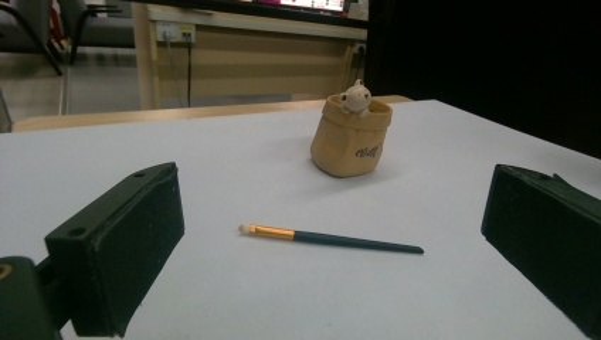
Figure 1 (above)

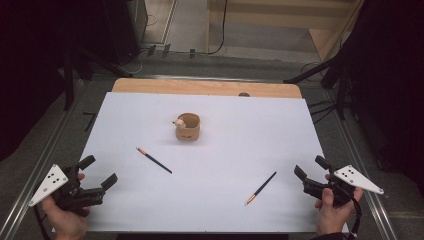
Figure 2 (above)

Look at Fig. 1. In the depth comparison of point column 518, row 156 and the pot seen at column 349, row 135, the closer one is the pot seen at column 349, row 135.
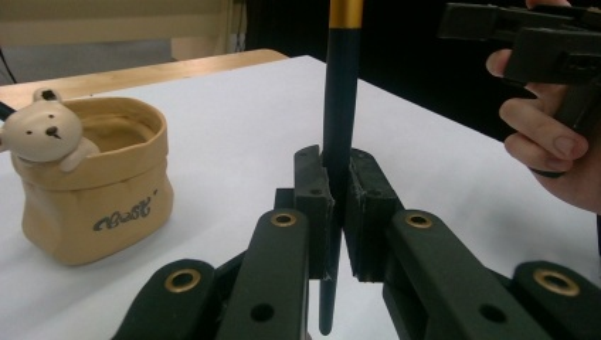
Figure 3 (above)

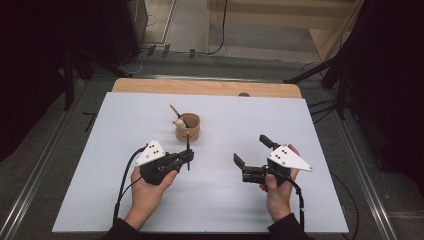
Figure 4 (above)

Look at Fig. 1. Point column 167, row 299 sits 185 millimeters from the camera.
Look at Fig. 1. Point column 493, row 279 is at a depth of 240 millimeters.
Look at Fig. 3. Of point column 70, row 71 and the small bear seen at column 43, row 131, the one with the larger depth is point column 70, row 71.
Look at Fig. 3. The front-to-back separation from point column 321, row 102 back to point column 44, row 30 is 757 millimeters.
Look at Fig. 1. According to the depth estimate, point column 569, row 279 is 69 millimeters from the camera.
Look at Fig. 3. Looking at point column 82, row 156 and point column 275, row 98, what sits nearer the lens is point column 82, row 156.
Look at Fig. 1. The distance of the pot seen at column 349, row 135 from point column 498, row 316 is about 197 millimeters.
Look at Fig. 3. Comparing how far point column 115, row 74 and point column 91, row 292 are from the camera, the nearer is point column 91, row 292.
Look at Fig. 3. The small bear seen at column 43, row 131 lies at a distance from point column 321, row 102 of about 353 millimeters.
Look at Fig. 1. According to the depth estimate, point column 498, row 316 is 208 millimeters from the camera.
